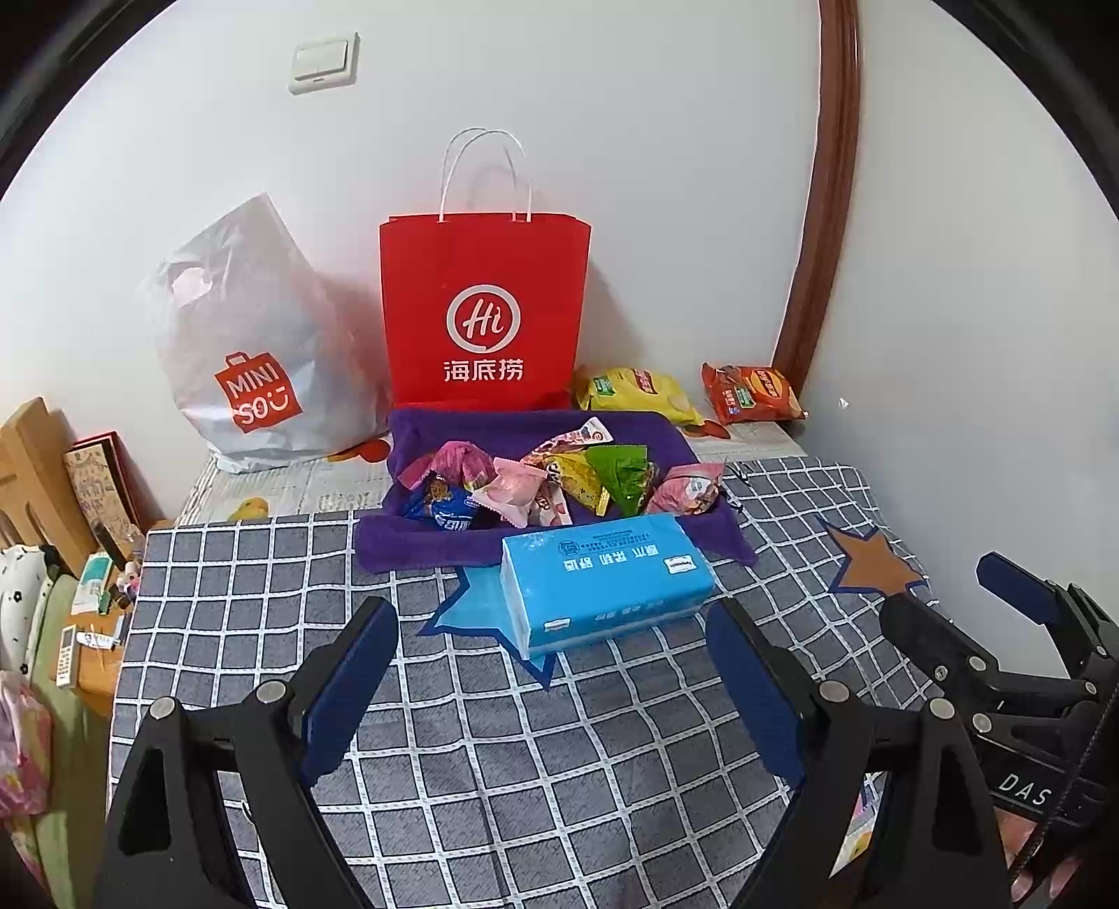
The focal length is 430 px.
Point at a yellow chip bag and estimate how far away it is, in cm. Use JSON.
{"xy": [633, 392], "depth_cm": 59.6}
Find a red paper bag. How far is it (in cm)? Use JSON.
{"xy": [483, 308], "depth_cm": 45.3}
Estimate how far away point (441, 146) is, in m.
0.404
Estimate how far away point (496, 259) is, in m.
0.416
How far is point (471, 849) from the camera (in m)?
0.194
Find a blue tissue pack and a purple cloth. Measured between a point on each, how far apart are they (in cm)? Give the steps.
Blue tissue pack: at (606, 581), depth ≈ 31.3 cm
Purple cloth: at (434, 546), depth ≈ 36.2 cm
Gap across the image ≈ 14.3 cm
Depth gap = 36.2 - 31.3 = 4.9 cm
Straight-line distance = √(gap across the image² + depth gap²) = √(14.3² + 4.9²) = 15.1 cm
